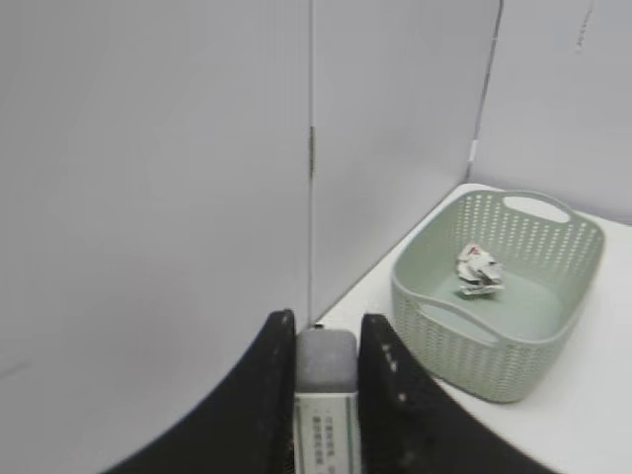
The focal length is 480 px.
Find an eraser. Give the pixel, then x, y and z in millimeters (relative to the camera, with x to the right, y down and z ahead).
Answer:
(326, 400), at (2, 37, 99)

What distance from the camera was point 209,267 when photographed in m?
0.348

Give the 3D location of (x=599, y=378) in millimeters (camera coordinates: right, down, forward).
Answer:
(253, 142, 438)

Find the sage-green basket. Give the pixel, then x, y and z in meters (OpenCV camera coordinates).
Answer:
(434,327), at (0.098, 0.089, 0.402)

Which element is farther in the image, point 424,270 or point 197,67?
point 424,270

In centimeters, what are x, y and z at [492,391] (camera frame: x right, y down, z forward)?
(14.7, 14.3, 40.8)

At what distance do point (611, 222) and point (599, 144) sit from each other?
10.6 cm

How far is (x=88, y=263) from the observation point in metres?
0.267

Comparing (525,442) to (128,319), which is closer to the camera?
(128,319)

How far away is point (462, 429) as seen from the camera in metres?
0.072

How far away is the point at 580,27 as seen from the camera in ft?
1.916

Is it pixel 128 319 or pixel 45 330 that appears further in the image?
pixel 128 319

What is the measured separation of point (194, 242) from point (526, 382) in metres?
0.281

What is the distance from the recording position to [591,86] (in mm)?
607

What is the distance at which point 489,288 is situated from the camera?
0.511 m

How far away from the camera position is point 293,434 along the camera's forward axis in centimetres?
10.2

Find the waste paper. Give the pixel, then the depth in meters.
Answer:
(479, 272), 0.531 meters

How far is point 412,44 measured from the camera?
0.476 metres

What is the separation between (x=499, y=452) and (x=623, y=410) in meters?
0.435

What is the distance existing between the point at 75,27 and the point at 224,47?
0.091m
